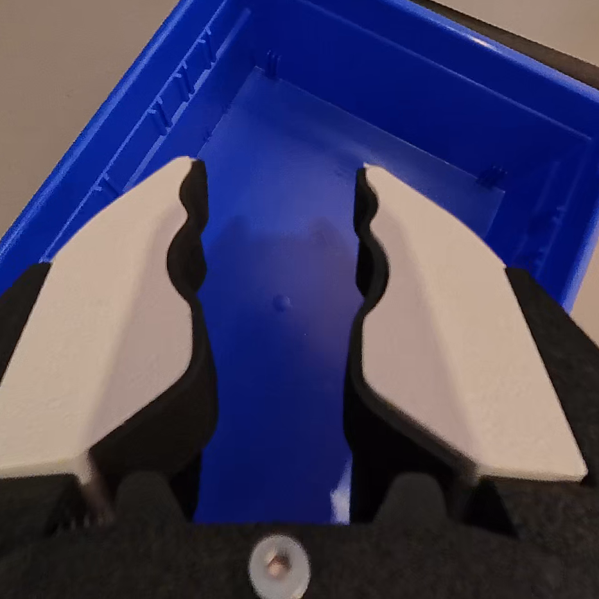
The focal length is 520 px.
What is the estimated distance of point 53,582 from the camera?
0.05 meters

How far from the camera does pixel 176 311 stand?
0.08 meters

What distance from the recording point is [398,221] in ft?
0.34

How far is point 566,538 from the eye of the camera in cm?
6.1

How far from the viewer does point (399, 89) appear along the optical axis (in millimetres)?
281

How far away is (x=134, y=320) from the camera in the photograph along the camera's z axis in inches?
3.18

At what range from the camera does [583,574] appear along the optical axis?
0.06 metres

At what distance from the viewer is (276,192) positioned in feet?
1.03
